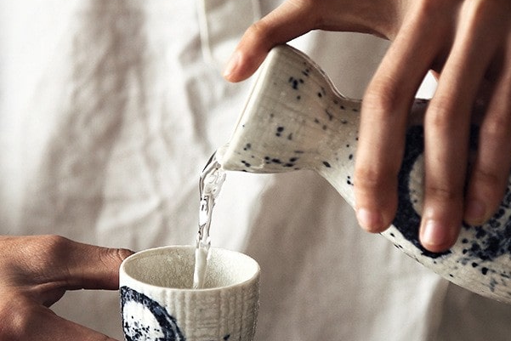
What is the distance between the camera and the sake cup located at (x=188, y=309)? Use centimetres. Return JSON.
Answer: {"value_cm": 45.7}
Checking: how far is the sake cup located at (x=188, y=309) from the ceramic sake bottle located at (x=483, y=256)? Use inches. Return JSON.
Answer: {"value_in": 4.3}
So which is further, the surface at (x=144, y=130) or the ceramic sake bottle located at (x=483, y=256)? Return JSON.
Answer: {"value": "surface at (x=144, y=130)"}
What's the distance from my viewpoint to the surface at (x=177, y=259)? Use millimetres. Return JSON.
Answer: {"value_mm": 509}
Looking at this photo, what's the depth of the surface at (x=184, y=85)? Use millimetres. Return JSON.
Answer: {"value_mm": 594}
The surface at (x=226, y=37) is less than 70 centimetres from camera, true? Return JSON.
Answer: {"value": true}
